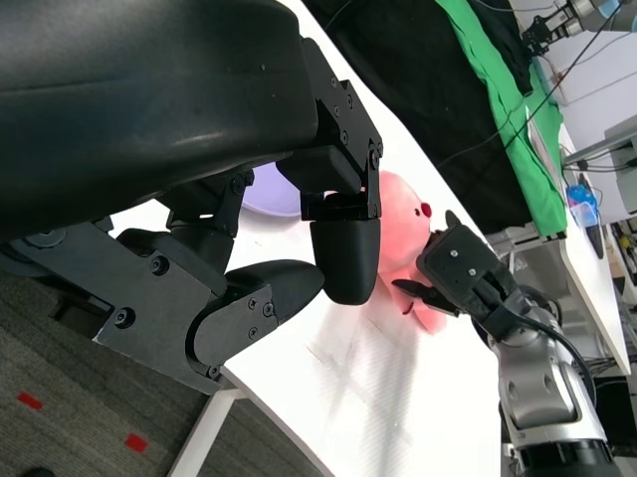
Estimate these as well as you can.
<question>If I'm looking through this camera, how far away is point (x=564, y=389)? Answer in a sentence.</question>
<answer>From where the picture was taken, point (x=564, y=389) is about 12 in away.</answer>
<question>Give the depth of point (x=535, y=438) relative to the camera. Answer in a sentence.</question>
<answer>Point (x=535, y=438) is at a depth of 12 in.</answer>
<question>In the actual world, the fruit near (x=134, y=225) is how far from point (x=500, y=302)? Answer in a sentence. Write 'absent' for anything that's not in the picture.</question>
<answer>absent</answer>
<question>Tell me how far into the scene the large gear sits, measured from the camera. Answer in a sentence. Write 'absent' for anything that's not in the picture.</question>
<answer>absent</answer>
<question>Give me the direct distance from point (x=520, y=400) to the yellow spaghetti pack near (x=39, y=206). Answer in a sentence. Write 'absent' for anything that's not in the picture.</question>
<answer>absent</answer>
